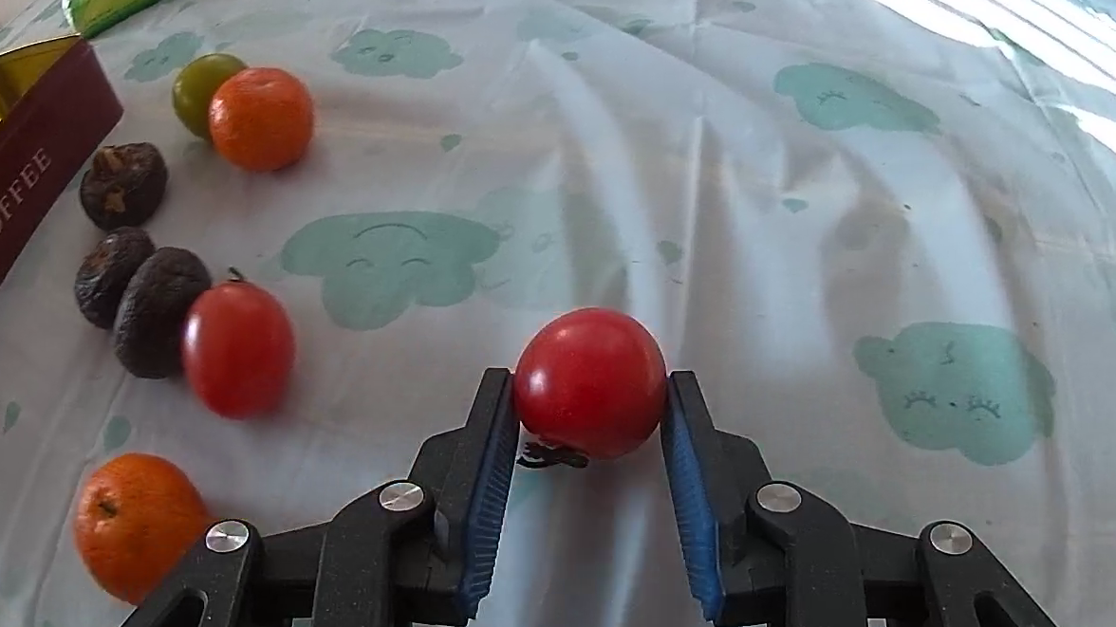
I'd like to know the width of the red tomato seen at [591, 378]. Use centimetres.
About 2.9 centimetres across.
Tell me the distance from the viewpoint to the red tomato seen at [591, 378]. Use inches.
Depth: 4.1 inches.
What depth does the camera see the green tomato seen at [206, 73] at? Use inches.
Somewhere near 7.5 inches.
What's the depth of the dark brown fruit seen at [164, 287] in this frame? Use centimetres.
The dark brown fruit seen at [164, 287] sits about 12.5 centimetres away.
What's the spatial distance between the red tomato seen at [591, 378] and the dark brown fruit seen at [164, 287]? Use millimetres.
My estimate is 115 millimetres.
